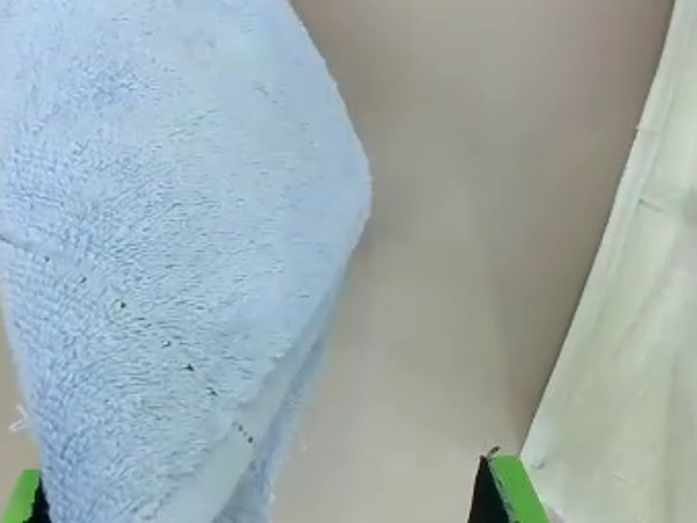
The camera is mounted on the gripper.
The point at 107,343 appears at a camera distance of 12.9cm.
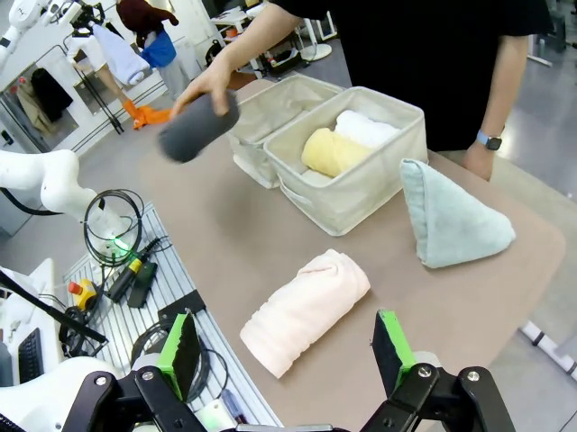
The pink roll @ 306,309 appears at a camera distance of 47.2cm.
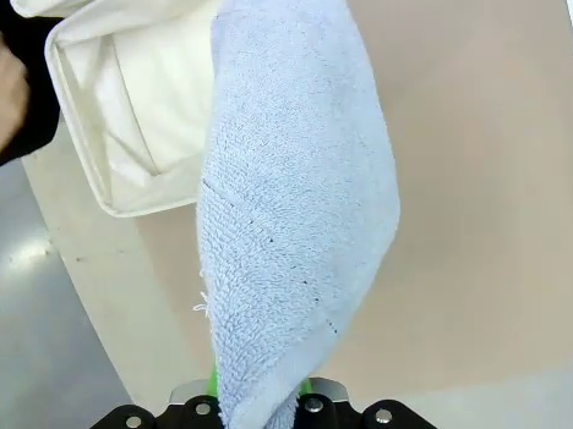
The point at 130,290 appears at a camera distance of 175.8cm.
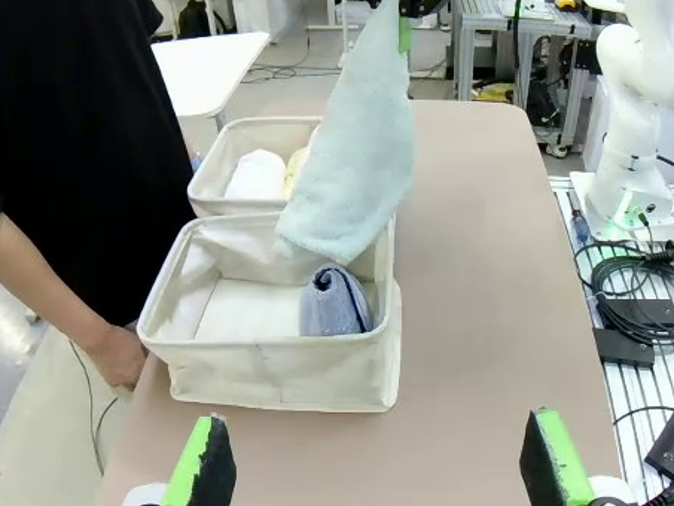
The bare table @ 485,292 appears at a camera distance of 73.2cm.
